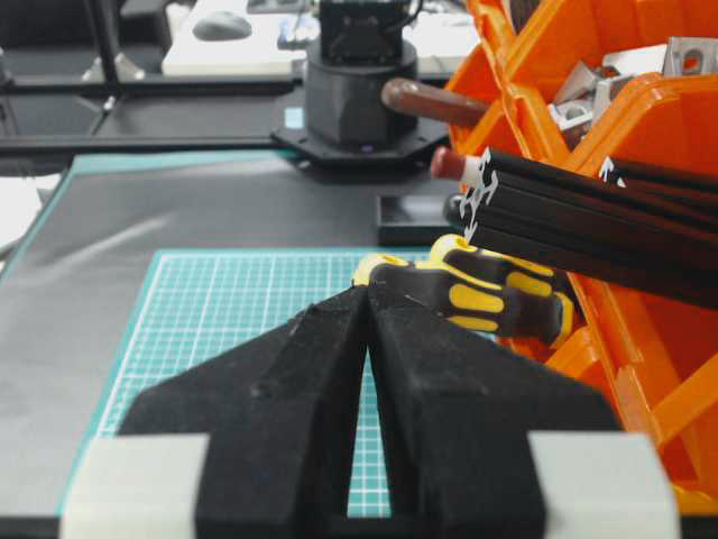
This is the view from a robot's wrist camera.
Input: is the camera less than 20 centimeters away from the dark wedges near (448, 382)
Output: Yes.
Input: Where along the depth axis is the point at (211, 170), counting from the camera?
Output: About 67.7 centimeters.
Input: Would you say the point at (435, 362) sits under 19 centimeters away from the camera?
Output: Yes.
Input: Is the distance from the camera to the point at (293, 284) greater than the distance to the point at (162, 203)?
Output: No.
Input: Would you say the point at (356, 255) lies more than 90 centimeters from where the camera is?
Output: No.
